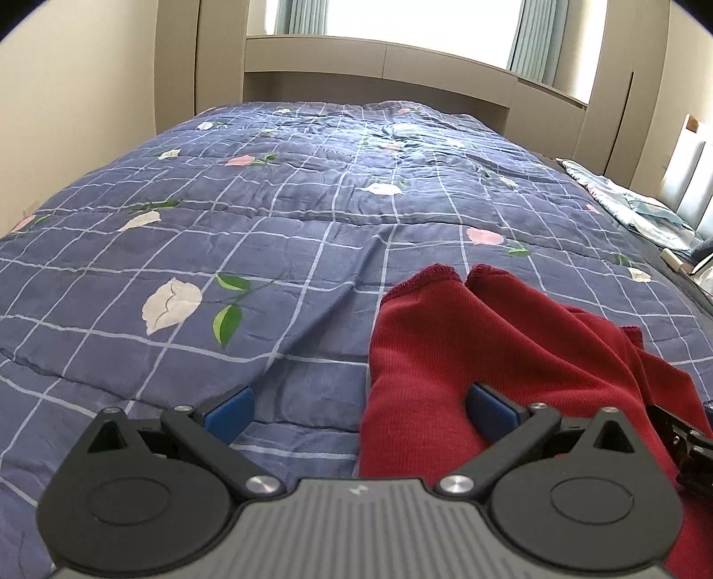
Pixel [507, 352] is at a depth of 14.9 cm.
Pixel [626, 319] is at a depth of 24.5 cm.
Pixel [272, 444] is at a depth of 14.6 cm.
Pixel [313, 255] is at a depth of 26.8 cm.
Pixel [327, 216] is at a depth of 32.9 cm.
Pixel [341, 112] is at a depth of 88.8 cm.
